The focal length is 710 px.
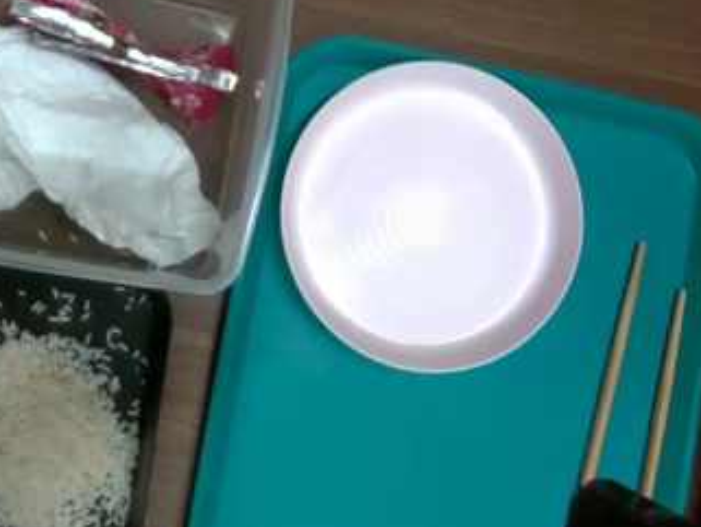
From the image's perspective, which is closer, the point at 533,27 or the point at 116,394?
the point at 116,394

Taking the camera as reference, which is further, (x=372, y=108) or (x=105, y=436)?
(x=372, y=108)

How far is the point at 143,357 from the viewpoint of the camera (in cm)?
41.3

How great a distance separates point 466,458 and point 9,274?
0.303 m

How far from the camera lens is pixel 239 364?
0.427 meters

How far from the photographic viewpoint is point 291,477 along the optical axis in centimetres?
43.4

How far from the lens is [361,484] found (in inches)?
17.52

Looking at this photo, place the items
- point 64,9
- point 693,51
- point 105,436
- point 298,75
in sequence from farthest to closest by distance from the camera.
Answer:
point 693,51 > point 298,75 > point 105,436 > point 64,9

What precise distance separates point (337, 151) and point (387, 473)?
201mm

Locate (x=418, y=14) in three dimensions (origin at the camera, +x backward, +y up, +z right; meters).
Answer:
(-0.466, 0.160, 0.041)

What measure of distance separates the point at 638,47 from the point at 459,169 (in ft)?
0.506

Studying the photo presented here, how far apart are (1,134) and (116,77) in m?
0.078

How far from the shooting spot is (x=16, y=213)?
392 mm

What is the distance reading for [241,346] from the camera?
42.7cm

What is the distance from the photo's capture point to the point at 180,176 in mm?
393

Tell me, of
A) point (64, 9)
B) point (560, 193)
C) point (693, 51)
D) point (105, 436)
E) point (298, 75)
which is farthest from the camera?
point (693, 51)

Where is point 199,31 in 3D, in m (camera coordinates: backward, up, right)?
(-0.427, 0.143, -0.093)

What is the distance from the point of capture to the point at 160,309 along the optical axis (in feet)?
1.360

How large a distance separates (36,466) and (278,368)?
0.155 meters

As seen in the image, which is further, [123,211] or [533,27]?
[533,27]

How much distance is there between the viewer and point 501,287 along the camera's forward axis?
1.534 feet

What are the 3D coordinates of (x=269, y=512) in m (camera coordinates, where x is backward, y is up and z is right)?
(-0.430, -0.151, -0.050)

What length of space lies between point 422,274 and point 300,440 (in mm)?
127
